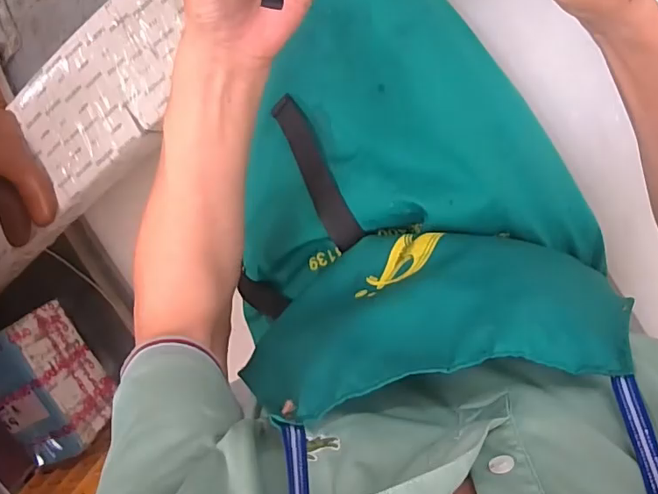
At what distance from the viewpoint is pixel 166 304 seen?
1.141 feet

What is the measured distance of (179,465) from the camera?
24.1 cm

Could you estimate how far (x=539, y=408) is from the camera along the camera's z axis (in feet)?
0.793

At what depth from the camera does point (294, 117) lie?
0.462 m

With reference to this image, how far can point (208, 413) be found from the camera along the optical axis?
0.288 metres

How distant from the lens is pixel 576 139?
479mm

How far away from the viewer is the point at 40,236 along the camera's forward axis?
1.130 metres

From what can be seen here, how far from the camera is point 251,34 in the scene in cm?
27.5

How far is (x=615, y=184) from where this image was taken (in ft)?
1.591
